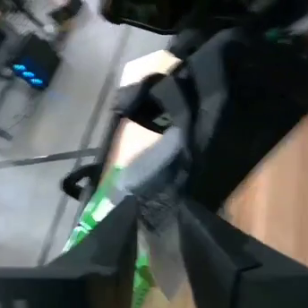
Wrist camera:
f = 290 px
Tool frame: the pale packet seen at x=163, y=242's up/down offset from the tool axis? (Unit: centimeters) A correction of 1.4 centimetres down.
What's the sideways correction so the jaws line up with the pale packet seen at x=163, y=242? (Unit: centimeters) That's 0.1 centimetres right.
What's the distance to the pale packet seen at x=163, y=242 from the camera position? (Unit: centimeters) About 11.7 centimetres.
